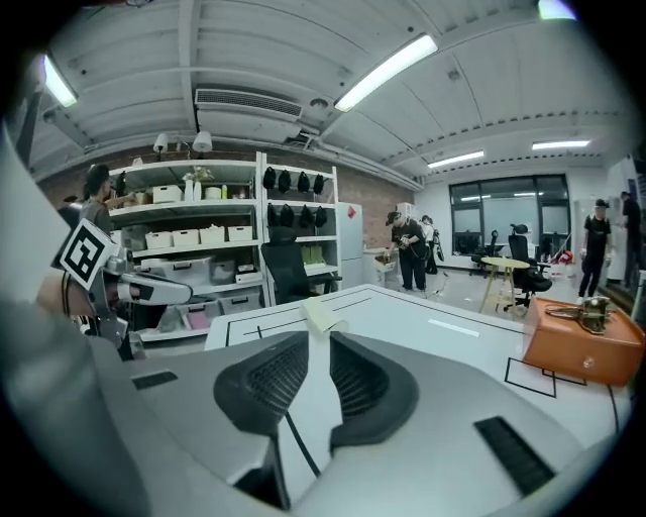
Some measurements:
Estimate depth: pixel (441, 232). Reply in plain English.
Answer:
380 cm from the camera.
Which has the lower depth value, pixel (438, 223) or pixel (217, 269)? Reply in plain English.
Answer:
Pixel (217, 269), I think.
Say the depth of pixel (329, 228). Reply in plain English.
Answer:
Close to 212 cm.
